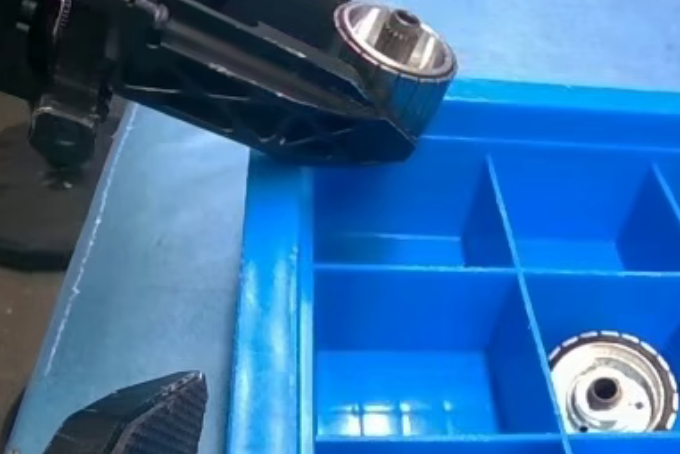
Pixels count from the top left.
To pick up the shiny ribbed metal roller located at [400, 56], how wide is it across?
I'd estimate 33mm.
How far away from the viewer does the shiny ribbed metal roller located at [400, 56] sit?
The depth is 172mm.
